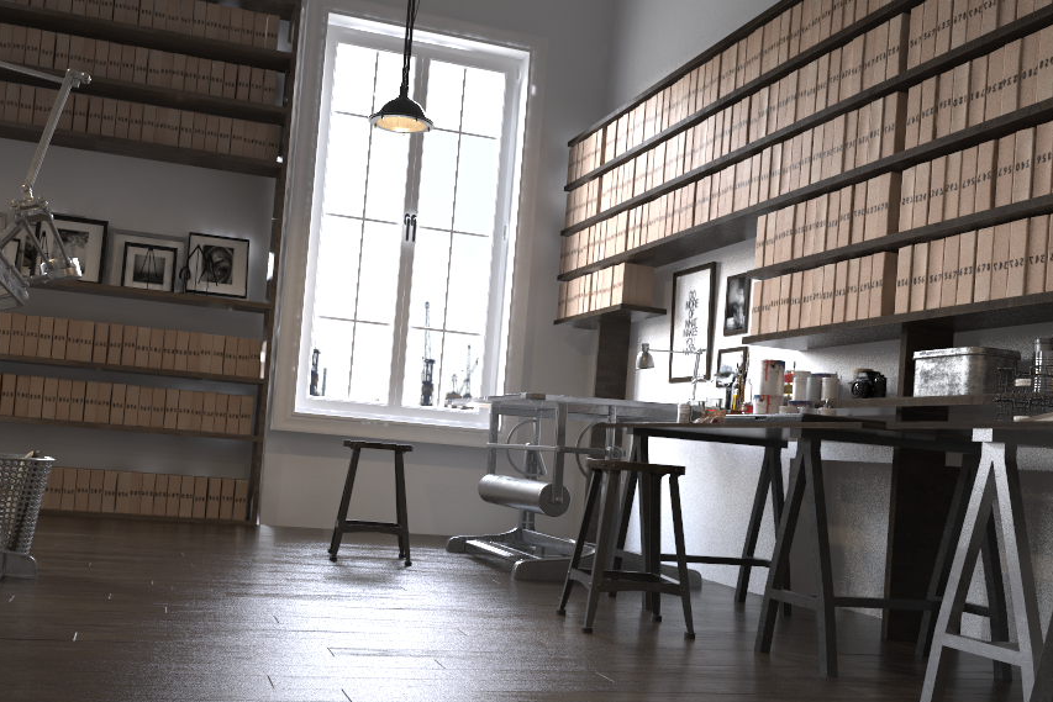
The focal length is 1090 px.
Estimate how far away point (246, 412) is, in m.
6.231
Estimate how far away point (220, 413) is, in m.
6.195
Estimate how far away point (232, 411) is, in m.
6.215
